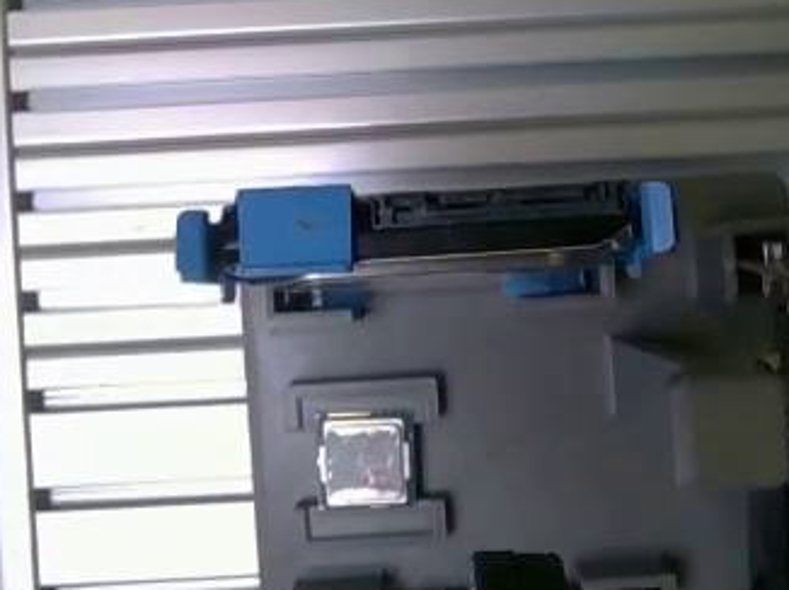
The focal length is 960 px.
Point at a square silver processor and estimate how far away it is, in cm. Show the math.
Position in the image: (364, 448)
Edges: (318, 460), (410, 460)
Span in the image = 410 − 318 = 92 px
True span ≈ 3.5 cm
Distance from the camera = focal length × true span / span in the image = 960 × 3.5 / 92 = 36.5 cm
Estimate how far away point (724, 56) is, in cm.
37.8
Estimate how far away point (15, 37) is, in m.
0.376
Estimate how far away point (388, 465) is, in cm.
36.1
